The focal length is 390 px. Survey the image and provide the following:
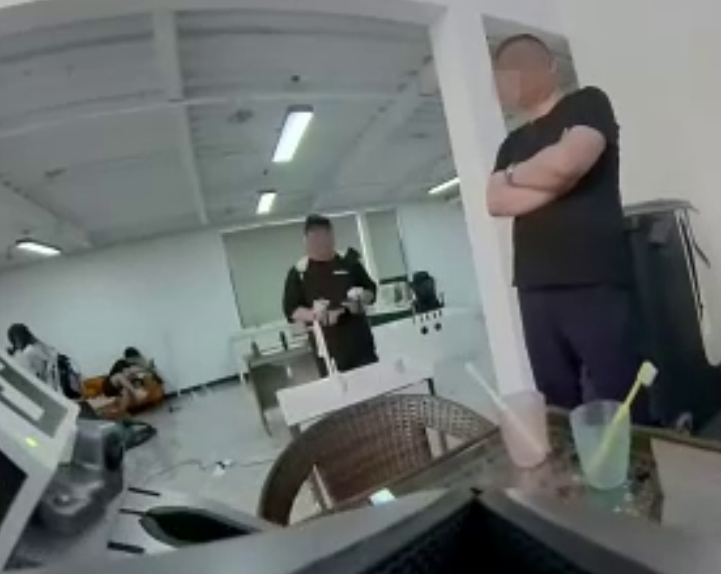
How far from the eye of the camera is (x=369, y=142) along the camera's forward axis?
4033 millimetres

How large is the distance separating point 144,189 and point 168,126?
4.625 feet

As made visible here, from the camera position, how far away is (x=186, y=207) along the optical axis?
4985 millimetres

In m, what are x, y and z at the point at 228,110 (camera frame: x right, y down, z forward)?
(-1.073, -1.350, 3.028)

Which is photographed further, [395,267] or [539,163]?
[395,267]

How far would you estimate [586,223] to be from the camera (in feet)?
2.951

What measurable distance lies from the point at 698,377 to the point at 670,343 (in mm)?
249

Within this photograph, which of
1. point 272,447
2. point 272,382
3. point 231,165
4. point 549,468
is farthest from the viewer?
point 231,165

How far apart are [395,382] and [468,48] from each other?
1.708 meters

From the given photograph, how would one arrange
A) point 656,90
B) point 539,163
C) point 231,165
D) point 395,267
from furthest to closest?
point 395,267
point 231,165
point 656,90
point 539,163

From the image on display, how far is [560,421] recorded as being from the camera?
0.600 m

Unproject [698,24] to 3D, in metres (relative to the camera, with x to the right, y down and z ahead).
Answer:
(1.525, -1.329, 1.228)

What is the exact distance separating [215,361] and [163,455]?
2.073m

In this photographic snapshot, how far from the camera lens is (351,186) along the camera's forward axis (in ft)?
16.163

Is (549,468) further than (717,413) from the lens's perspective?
No

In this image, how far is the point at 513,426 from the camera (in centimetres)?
51.8

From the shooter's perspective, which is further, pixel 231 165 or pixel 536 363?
pixel 231 165

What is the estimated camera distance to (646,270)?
4.017 ft

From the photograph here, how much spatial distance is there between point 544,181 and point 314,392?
1355mm

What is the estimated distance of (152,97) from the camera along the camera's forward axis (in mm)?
2646

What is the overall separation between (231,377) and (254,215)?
2.214 metres

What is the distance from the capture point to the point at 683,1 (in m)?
1.267

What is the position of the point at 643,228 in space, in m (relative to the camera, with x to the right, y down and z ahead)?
(1.062, -0.237, 1.232)
